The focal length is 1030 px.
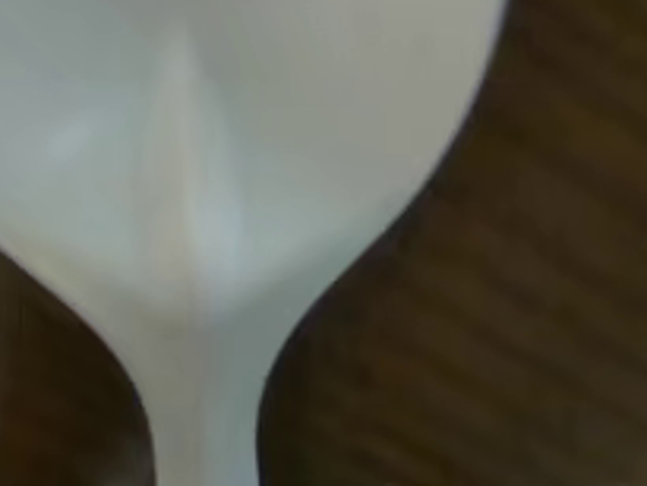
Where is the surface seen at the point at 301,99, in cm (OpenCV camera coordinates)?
(-0.2, -0.9, 6.7)

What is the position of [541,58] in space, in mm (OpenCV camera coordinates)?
(15, -13, 73)

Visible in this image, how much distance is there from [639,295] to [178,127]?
0.039 m

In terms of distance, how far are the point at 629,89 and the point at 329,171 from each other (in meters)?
0.022

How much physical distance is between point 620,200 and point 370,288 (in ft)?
0.064

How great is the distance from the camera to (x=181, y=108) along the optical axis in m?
0.067

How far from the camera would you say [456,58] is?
6.7cm

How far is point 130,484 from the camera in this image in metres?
0.087

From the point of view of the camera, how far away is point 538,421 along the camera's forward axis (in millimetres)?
88

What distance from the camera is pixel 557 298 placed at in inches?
3.26

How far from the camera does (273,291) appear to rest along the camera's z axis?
0.075 meters

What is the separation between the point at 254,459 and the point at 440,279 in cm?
2.1

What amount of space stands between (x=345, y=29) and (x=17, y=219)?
0.085 ft

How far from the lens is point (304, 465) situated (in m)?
0.088

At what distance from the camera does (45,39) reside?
64mm

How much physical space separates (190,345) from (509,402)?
1.09 inches

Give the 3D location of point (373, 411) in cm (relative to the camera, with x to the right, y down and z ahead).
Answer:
(0.4, 1.4, 8.6)

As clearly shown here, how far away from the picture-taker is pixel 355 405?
8.6 cm
